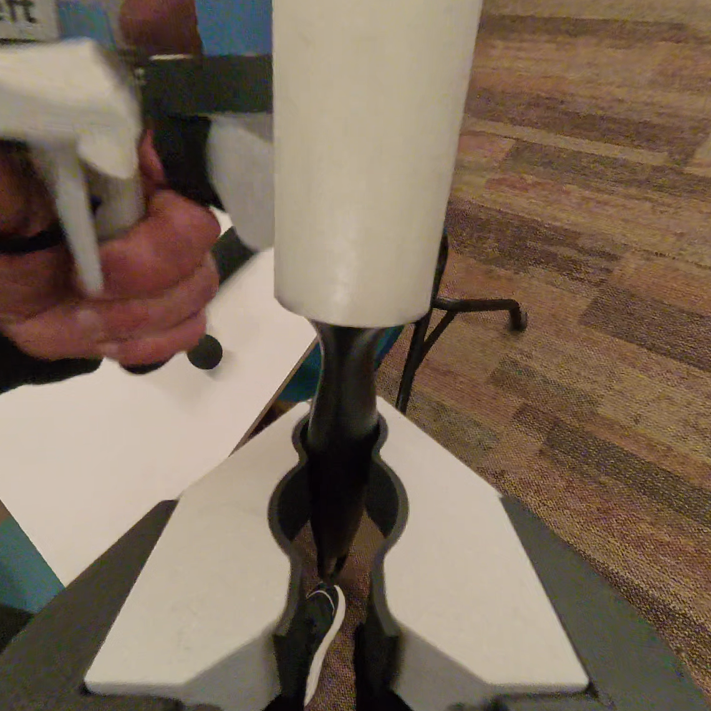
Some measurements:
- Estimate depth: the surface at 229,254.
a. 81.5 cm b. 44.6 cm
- a. 81.5 cm
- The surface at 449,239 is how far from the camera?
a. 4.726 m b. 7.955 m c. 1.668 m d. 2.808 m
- c. 1.668 m
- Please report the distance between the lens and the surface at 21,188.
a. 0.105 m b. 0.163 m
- b. 0.163 m
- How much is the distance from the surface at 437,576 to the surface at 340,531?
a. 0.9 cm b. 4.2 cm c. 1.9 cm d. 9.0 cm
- b. 4.2 cm
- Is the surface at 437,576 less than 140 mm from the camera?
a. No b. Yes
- b. Yes
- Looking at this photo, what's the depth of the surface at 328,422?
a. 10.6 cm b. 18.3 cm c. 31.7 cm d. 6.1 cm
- a. 10.6 cm
